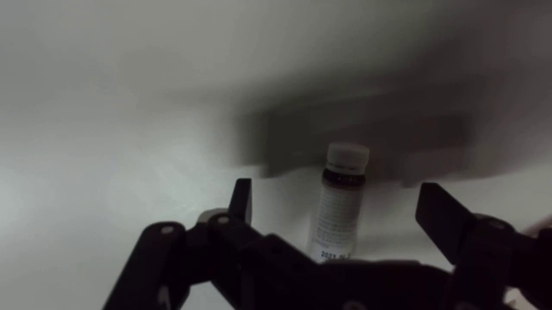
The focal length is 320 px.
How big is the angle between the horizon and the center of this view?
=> Around 77 degrees
